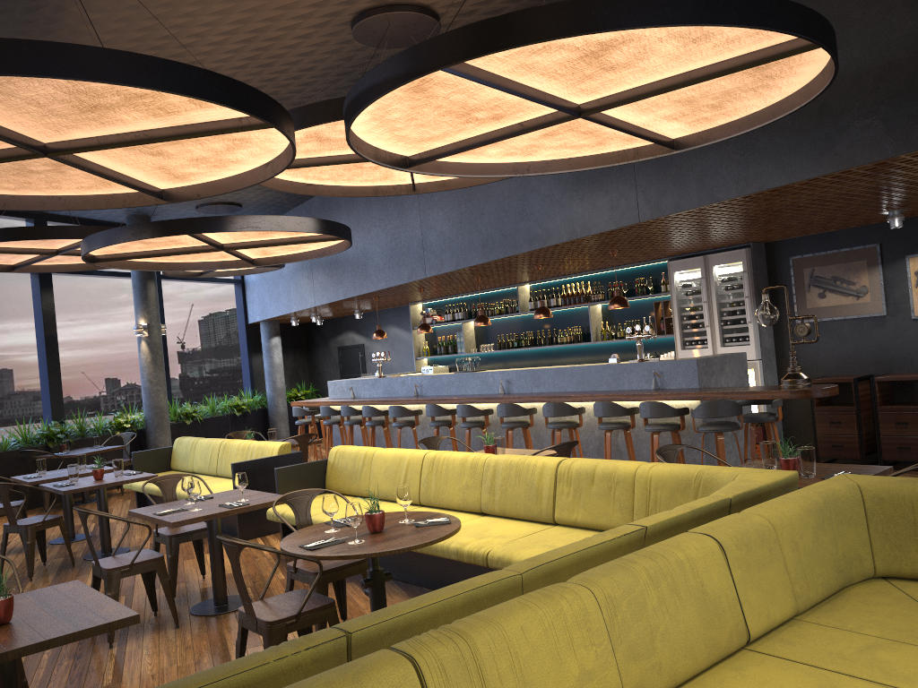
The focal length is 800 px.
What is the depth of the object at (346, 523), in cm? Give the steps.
Opposite edges: (323, 522), (363, 518)
Physical size: about 24.3 cm
Size in pixels = sqrt((363 - 323)^2 + (522 - 518)^2) = 40 px
Distance = focal length * physical size / size in pixels = 800 * 24.3 / 40 = 486.0 cm
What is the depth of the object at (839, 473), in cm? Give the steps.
Opposite edges: (822, 477), (851, 471)
Physical size: about 17.4 cm
Size in pixels = sqrt((851 - 822)^2 + (477 - 471)^2) = 30 px
Distance = focal length * physical size / size in pixels = 800 * 17.4 / 30 = 464.0 cm
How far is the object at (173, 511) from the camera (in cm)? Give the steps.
Opposite edges: (155, 514), (187, 507)
Physical size: about 23.7 cm
Size in pixels = sqrt((187 - 155)^2 + (514 - 507)^2) = 33 px
Distance = focal length * physical size / size in pixels = 800 * 23.7 / 33 = 574.5 cm
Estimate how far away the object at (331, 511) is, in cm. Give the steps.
Opposite edges: (330, 494), (331, 532)
Physical size: about 22.2 cm
Size in pixels = sqrt((331 - 330)^2 + (532 - 494)^2) = 38 px
Distance = focal length * physical size / size in pixels = 800 * 22.2 / 38 = 467.4 cm
